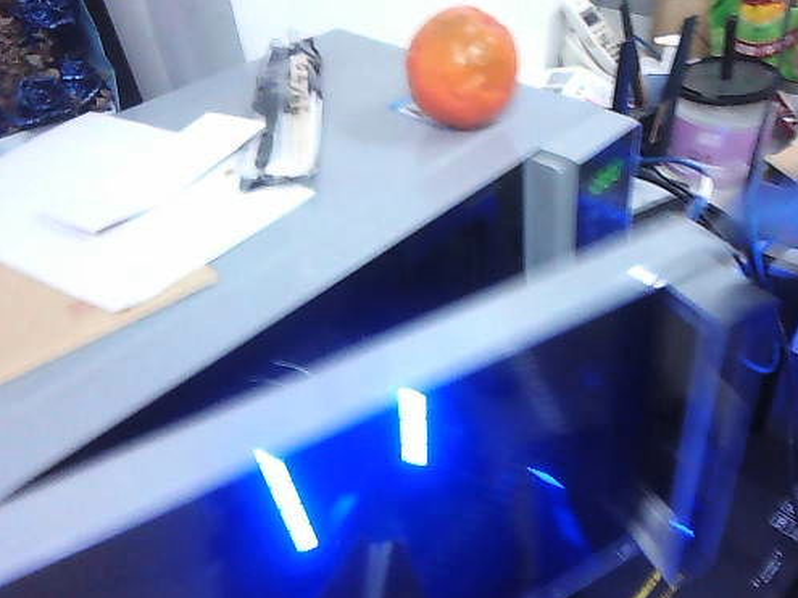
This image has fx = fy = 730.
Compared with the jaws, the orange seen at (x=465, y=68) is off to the right.
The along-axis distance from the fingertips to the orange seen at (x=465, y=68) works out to 0.394 metres.
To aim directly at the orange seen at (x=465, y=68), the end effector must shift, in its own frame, down.
